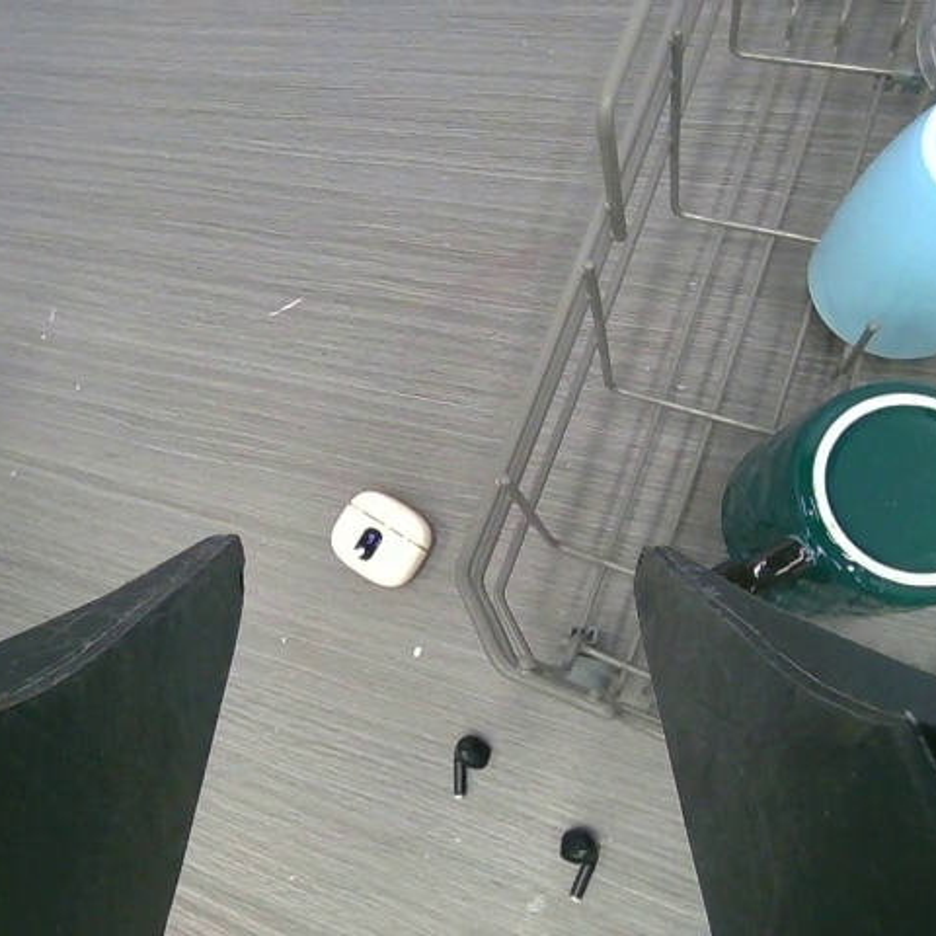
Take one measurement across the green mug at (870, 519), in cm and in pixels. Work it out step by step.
Actual size: about 8.2 cm
Edge pixels: (870, 387), (870, 613)
Size in pixels = 613 - 387 = 226 px
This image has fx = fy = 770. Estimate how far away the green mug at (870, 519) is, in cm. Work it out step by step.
Distance = focal length * actual size / size in pixels = 770 * 8.2 / 226 = 27.9 cm
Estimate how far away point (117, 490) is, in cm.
49.5
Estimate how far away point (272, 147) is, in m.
0.542
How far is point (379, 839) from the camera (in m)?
0.397
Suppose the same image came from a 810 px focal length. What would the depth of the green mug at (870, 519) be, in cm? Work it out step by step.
Distance = focal length * actual size / size in pixels = 810 * 8.2 / 226 = 29.4 cm
